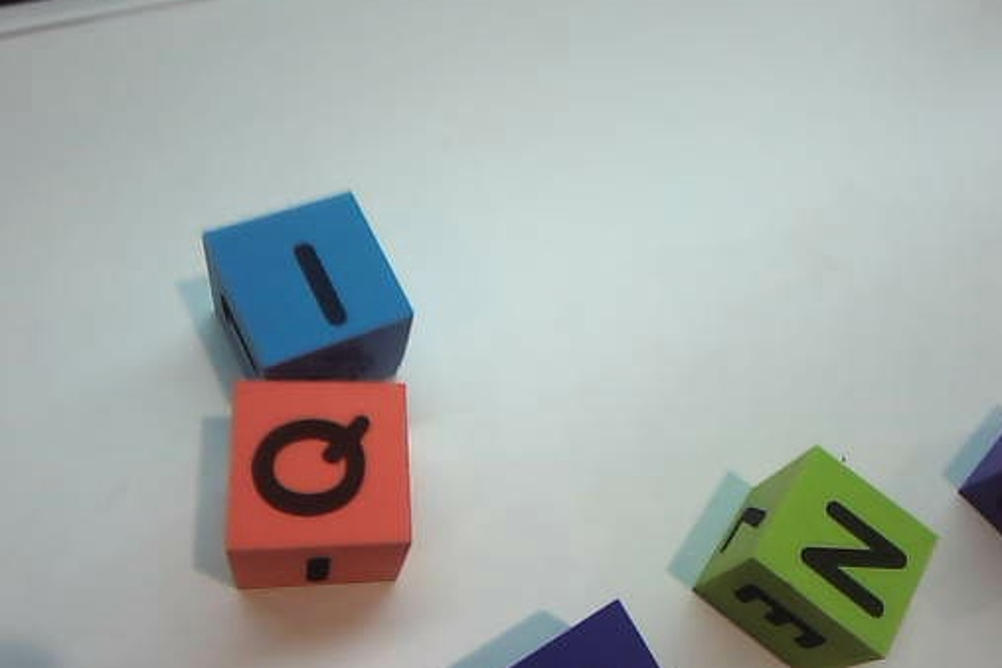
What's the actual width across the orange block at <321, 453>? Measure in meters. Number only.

0.049

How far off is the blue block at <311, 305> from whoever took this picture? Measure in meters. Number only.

0.282

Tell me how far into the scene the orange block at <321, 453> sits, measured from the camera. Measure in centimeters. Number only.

26.3

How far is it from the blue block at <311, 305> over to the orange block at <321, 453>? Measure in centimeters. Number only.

4.9

